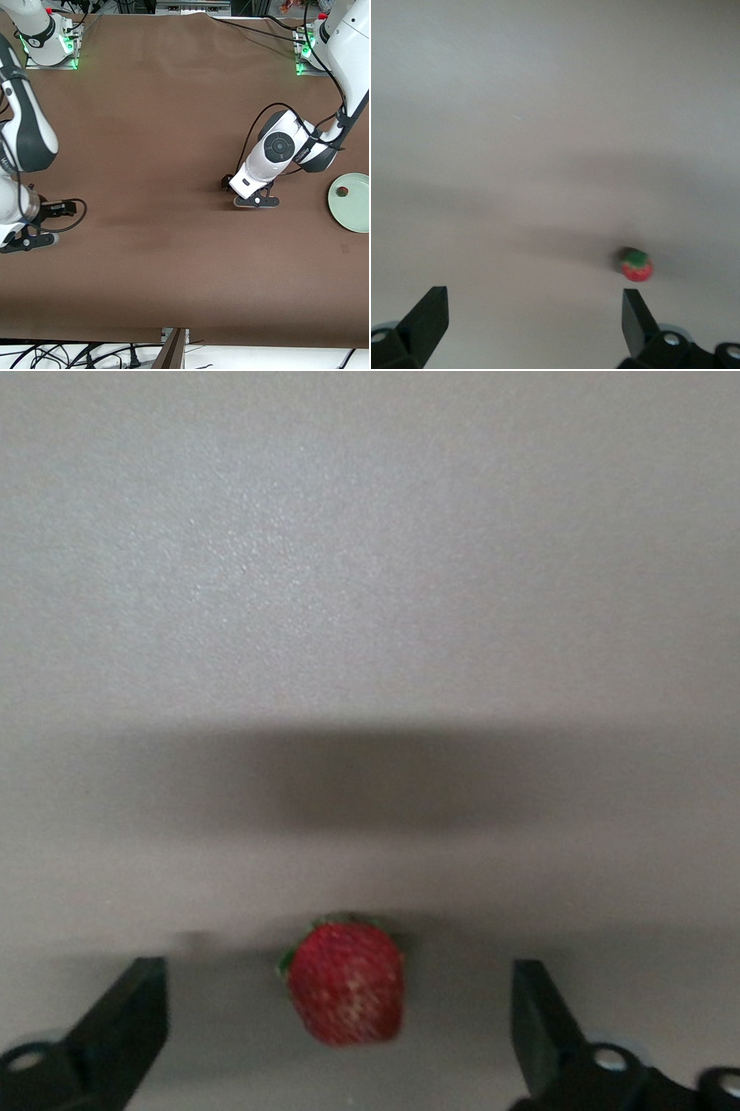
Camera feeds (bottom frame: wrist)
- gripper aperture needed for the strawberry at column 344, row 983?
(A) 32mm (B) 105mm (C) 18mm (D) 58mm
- (A) 32mm
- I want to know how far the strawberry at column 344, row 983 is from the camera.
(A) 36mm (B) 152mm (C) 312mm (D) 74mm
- (B) 152mm
